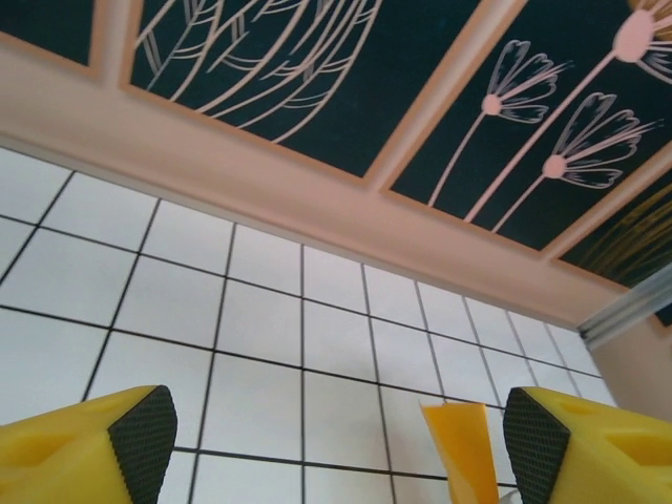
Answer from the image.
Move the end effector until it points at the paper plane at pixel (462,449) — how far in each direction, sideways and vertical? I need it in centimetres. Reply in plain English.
10.7 cm right and 23.2 cm down to line up with the paper plane at pixel (462,449).
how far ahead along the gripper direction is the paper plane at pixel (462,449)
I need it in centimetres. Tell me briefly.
Around 17.2 cm to go.
